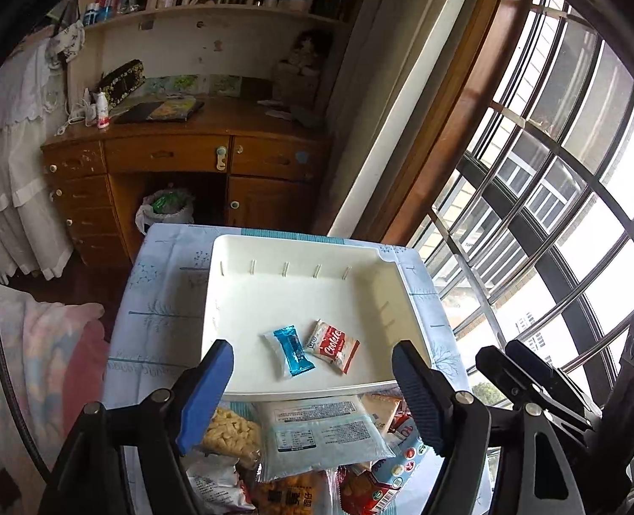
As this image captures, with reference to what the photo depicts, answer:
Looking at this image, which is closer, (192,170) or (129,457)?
(129,457)

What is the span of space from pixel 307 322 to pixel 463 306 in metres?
0.451

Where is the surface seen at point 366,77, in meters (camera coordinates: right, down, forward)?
(0.144, -0.515, 0.608)

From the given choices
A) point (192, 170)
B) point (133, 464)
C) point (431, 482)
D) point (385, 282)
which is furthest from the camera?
point (192, 170)

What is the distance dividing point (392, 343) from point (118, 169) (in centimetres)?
103.1

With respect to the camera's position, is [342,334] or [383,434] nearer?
[383,434]

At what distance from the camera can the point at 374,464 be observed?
25.0 centimetres

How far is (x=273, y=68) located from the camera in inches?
39.52

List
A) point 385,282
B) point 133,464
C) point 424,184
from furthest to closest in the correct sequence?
1. point 424,184
2. point 385,282
3. point 133,464

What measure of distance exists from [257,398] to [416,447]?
0.711 ft

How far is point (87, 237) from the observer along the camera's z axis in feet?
2.890

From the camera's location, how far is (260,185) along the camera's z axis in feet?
3.031

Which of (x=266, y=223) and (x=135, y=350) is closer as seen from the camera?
(x=135, y=350)

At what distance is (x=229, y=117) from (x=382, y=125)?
0.571 m

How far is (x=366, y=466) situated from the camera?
9.31 inches

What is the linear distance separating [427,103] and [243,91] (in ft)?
2.978

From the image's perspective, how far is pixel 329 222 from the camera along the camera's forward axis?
852 mm

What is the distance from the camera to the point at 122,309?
0.341m

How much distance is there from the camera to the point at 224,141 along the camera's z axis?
0.767m

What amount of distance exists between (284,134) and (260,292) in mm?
596

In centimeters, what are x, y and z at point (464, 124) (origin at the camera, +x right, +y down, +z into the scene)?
(39.2, -36.1, 55.0)

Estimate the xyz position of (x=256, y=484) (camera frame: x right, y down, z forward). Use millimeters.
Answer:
(-72, 270, 219)

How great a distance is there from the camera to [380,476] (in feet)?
0.766
